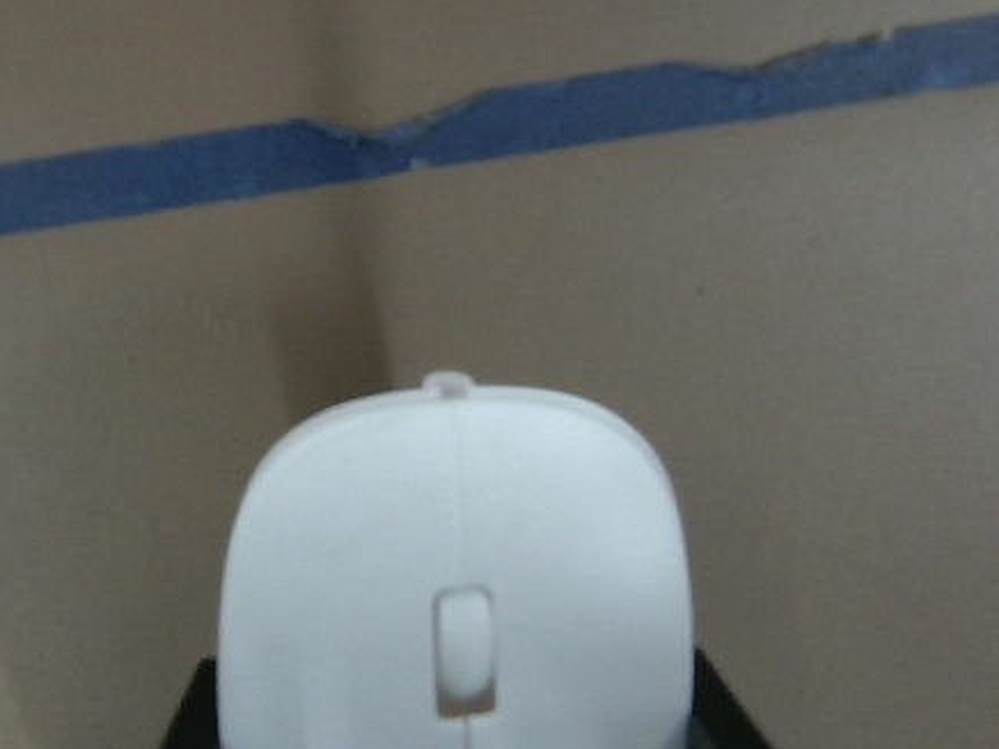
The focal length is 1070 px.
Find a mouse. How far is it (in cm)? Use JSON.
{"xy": [457, 603], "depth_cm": 12.4}
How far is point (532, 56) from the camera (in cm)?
15.2
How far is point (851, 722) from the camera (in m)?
0.20
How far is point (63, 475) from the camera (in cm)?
16.6
